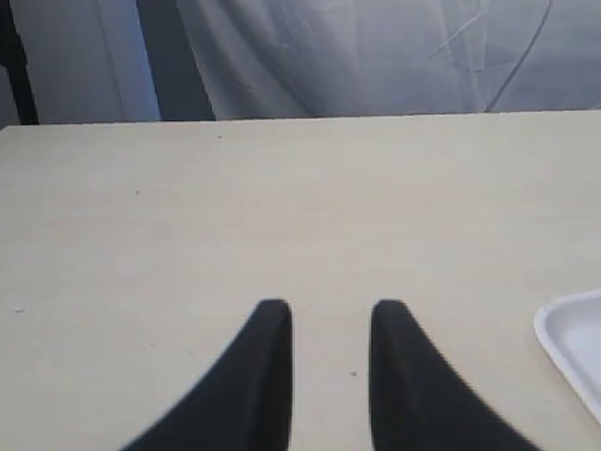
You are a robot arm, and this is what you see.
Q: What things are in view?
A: A pale tabletop, part of a white tray-like object, two dark gripper fingers, a dark upright post and a greyish sheet behind the table.
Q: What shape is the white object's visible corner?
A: Rounded
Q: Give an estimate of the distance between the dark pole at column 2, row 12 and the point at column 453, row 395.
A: 778 mm
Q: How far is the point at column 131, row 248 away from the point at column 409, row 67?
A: 450 mm
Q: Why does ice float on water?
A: Ice is less dense than liquid water because water expands as it freezes.
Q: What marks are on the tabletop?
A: A few small dark specks
